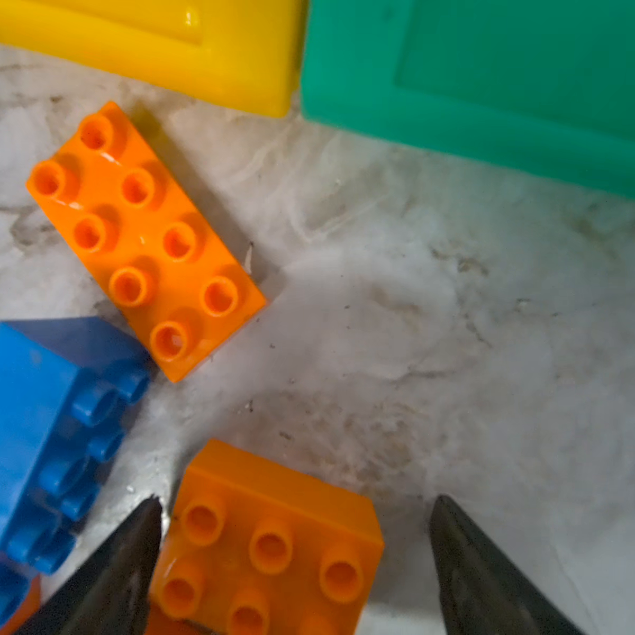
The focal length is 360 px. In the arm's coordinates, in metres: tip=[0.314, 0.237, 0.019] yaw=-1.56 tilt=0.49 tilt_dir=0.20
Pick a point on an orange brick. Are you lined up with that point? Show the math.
Orange brick: at (269, 550)
Where the gripper would land: (298, 518)
Gap right in the image ≈ -0.005 m
Gap up in the image ≈ 0.002 m
Image right, in the arm's axes = (cos(yaw), sin(yaw)) = (cos(-1.56), sin(-1.56)) = (0.011, -1.000)
Image up, in the arm's axes = (-sin(yaw), cos(yaw)) = (1.000, 0.011)
Move = gap right × image right + gap up × image up = -0.005 × (0.011, -1.000) + 0.002 × (1.000, 0.011) = (0.002, 0.005) m
Goal = tip + move = (0.314, 0.237) + (0.002, 0.005) = (0.316, 0.242) m
Distance to move = √(0.002² + 0.005²) = 0.005 m
Lined up (within 0.02 m)? 0.005 < 0.02, so yes
